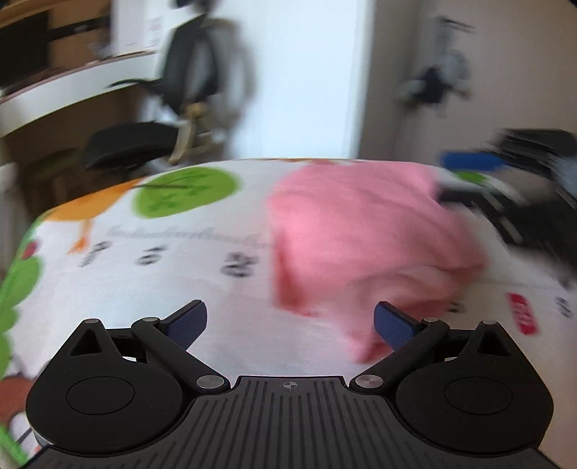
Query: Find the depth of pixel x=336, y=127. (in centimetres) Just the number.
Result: 75.0
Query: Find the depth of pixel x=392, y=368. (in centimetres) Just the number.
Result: 6.6
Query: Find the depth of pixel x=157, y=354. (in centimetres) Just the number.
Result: 7.0
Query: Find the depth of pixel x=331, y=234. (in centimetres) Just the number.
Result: 20.3
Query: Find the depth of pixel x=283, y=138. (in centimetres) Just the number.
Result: 88.7
